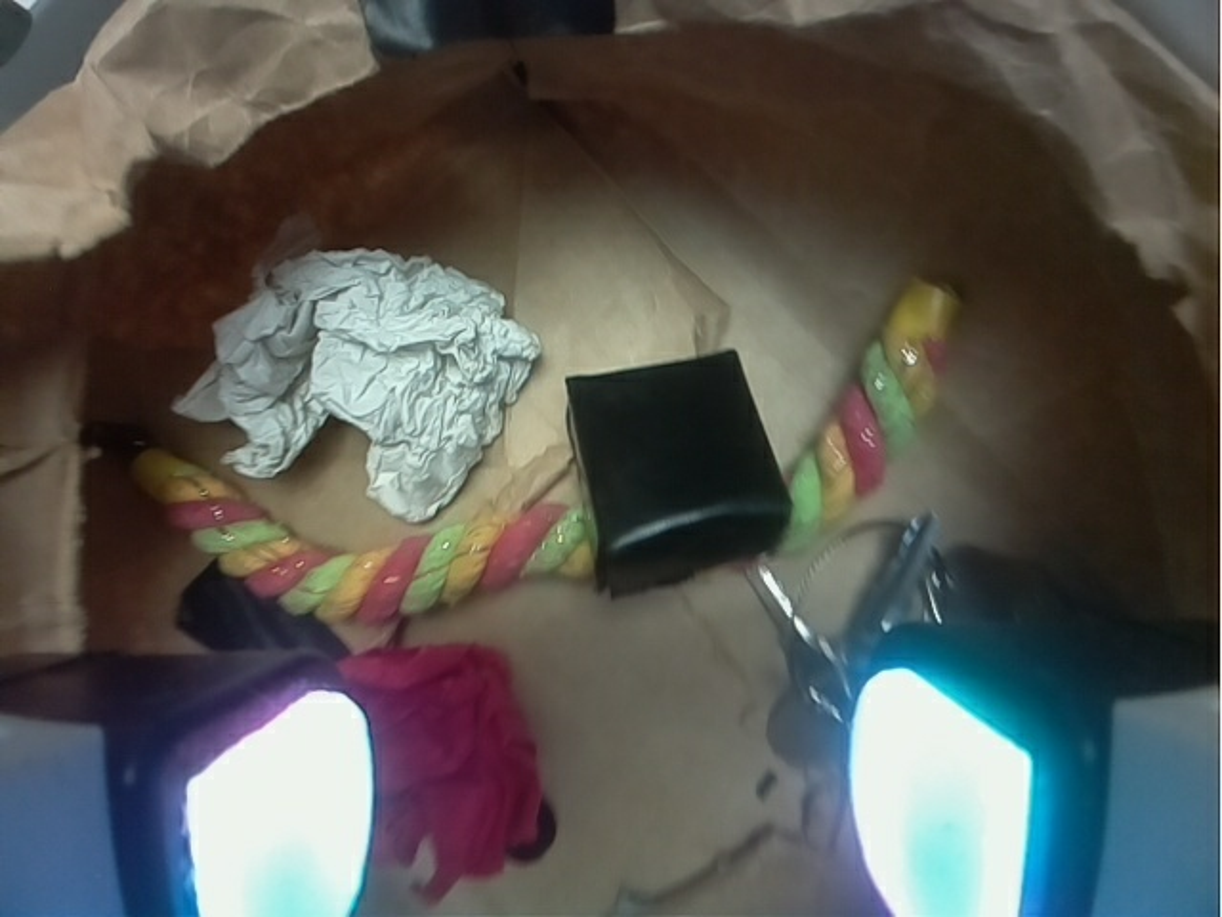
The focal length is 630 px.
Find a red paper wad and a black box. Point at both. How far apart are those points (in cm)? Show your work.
Red paper wad: at (447, 755), depth ~ 13.4 cm
Black box: at (673, 469), depth ~ 13.1 cm
Difference in the image plane ~ 7.8 cm
Depth difference = 13.4 - 13.1 = 0.3 cm
Distance = sqrt(difference in the image plane**2 + depth difference**2) = sqrt(7.8**2 + 0.3**2) = 7.8 cm
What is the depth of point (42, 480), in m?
0.11
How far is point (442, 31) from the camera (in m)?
0.08
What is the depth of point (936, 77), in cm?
8.8
